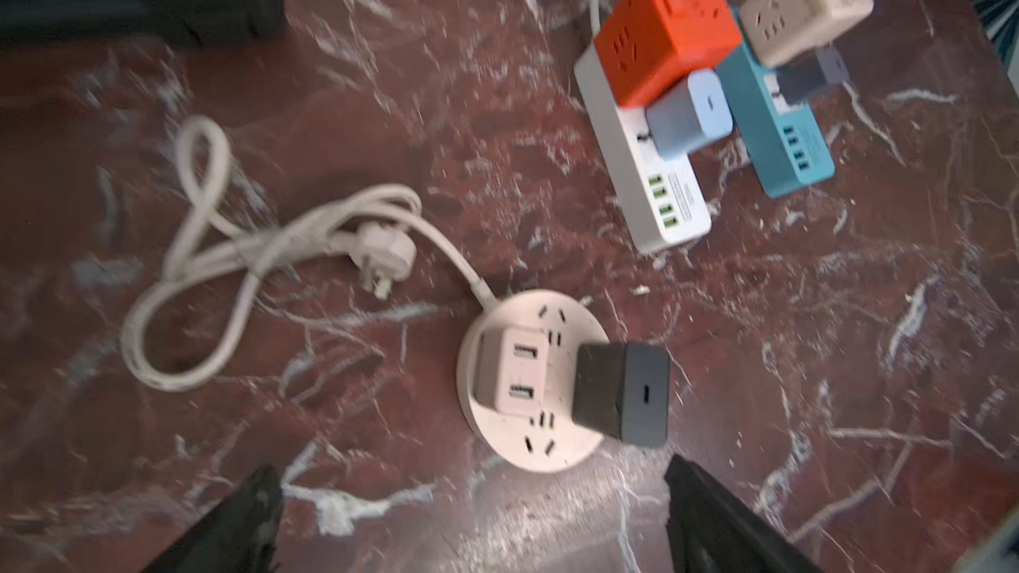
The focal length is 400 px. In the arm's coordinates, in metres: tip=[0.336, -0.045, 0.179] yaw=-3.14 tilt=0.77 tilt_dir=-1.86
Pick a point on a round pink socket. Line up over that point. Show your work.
Round pink socket: pixel (529, 441)
Going straight down, the gripper lands at: (406, 413)
Gap right in the picture ≈ 0.070 m
Gap up in the picture ≈ -0.014 m
Picture right, in the arm's axes = (cos(yaw), sin(yaw)) = (cos(-3.14), sin(-3.14)) = (-1.000, -0.002)
Picture up, in the arm's axes = (-sin(yaw), cos(yaw)) = (0.002, -1.000)
Move = gap right * picture right + gap up * picture up = 0.070 * (-1.000, -0.002) + (-0.014) * (0.002, -1.000) = (-0.070, 0.014) m
New position = tip + move = (0.336, -0.045) + (-0.070, 0.014) = (0.266, -0.031) m
Length of the move = sqrt((-0.070)^2 + 0.014^2) = 0.071 m
Lined up before moving (within 0.02 m)? 0.071 >= 0.02, so no
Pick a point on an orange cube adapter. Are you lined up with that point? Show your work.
Orange cube adapter: pixel (667, 32)
Going straight down, the gripper lands at: (406, 413)
Gap right in the picture ≈ 0.138 m
Gap up in the picture ≈ 0.210 m
Picture right, in the arm's axes = (cos(yaw), sin(yaw)) = (cos(-3.14), sin(-3.14)) = (-1.000, -0.002)
Picture up, in the arm's axes = (-sin(yaw), cos(yaw)) = (0.002, -1.000)
Move = gap right * picture right + gap up * picture up = 0.138 * (-1.000, -0.002) + 0.210 * (0.002, -1.000) = (-0.138, -0.210) m
New position = tip + move = (0.336, -0.045) + (-0.138, -0.210) = (0.198, -0.255) m
Length of the move = sqrt((-0.138)^2 + (-0.210)^2) = 0.251 m
Lined up (within 0.02 m)? 0.251 >= 0.02, so no
